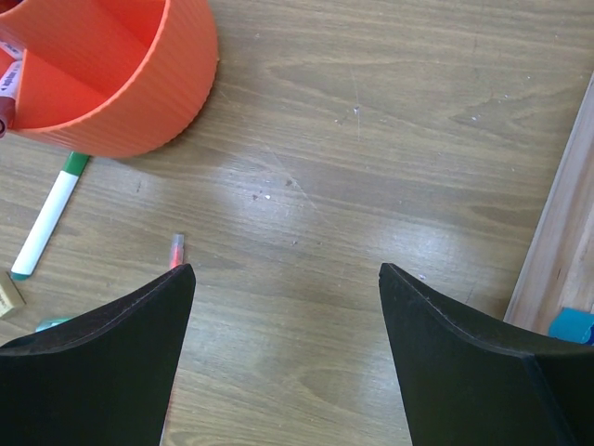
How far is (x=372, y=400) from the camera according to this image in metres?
0.251

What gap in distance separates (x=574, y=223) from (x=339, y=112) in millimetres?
159

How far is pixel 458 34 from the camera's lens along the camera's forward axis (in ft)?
0.825

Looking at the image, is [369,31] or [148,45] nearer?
[148,45]

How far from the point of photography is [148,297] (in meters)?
0.107

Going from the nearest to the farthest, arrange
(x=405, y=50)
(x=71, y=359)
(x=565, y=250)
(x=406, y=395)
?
(x=71, y=359)
(x=406, y=395)
(x=565, y=250)
(x=405, y=50)

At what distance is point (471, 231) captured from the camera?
9.70 inches

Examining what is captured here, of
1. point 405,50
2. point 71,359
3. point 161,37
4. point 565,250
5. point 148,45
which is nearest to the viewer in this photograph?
point 71,359

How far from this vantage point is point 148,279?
27.4cm

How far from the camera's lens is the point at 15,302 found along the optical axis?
10.95 inches

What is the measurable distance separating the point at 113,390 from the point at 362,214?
197 mm

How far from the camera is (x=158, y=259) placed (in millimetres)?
274

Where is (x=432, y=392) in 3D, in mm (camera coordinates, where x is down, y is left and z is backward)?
(42, -33, -90)

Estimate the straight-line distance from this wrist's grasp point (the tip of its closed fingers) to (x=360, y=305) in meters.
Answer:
0.121

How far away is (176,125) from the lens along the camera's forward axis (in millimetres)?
239

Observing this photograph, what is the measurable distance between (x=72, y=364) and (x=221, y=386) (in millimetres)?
215

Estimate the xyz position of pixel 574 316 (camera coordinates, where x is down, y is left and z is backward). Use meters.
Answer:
(0.045, -0.135, -0.177)

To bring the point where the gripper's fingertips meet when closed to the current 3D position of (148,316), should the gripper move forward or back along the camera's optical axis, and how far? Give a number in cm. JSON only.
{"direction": "back", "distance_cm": 4.4}

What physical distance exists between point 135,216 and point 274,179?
0.111m

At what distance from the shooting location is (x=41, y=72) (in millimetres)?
197

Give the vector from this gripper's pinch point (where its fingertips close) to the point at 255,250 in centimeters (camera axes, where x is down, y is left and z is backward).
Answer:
(-0.1, 2.6, -11.6)

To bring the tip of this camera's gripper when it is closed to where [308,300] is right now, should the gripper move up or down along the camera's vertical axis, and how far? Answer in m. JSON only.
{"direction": "down", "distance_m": 0.034}

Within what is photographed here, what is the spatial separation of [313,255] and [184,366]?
0.415 ft

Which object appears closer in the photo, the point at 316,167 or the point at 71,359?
the point at 71,359

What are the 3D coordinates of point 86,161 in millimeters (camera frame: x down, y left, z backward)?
(-50, 167, -283)

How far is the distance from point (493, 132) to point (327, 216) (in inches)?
5.00

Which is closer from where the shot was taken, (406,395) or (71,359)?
(71,359)
